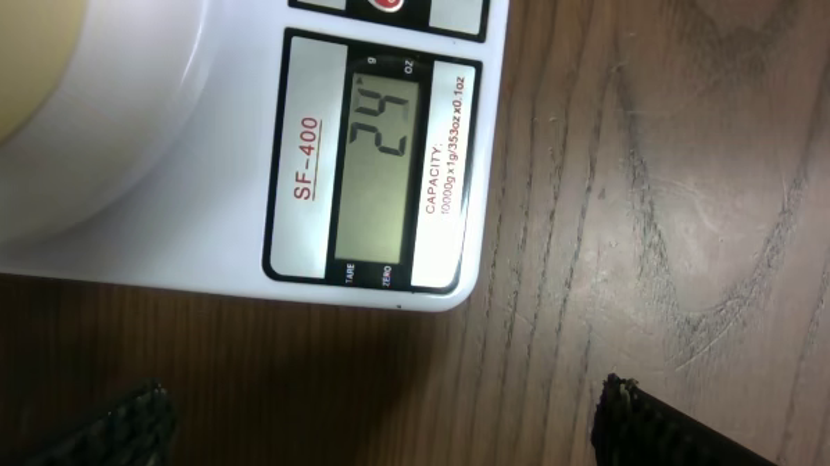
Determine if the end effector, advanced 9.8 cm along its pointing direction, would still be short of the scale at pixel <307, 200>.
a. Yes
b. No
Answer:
b. No
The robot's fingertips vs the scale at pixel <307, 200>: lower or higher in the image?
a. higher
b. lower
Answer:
b. lower
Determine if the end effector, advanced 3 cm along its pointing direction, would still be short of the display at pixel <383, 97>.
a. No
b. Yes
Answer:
b. Yes
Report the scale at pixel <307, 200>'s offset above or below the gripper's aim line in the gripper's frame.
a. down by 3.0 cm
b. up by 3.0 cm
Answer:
b. up by 3.0 cm
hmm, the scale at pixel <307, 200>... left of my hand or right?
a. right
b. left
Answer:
b. left
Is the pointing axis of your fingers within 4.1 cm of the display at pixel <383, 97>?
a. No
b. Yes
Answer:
a. No
